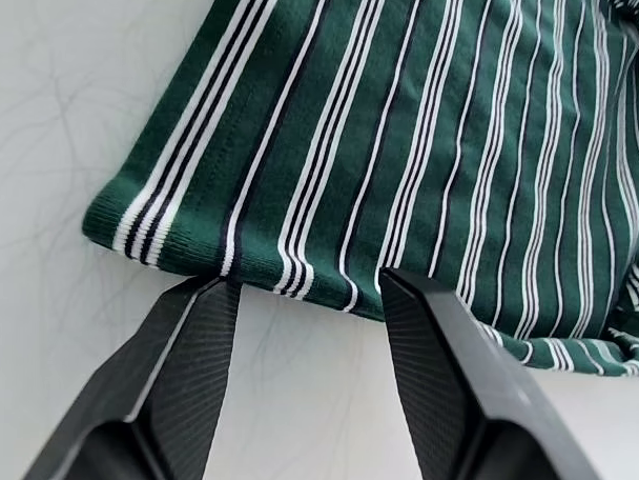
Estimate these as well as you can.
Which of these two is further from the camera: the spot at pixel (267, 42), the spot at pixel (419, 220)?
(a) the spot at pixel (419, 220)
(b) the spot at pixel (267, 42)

a

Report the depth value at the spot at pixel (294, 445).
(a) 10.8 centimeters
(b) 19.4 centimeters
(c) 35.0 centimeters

a

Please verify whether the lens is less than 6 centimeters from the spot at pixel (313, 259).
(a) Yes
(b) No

b

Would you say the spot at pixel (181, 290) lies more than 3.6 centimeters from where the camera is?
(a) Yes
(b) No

a

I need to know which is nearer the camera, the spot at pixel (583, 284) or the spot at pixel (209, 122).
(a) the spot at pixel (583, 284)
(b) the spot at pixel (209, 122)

b

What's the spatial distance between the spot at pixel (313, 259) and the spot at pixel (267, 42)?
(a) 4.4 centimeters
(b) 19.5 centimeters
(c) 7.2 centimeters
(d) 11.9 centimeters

c

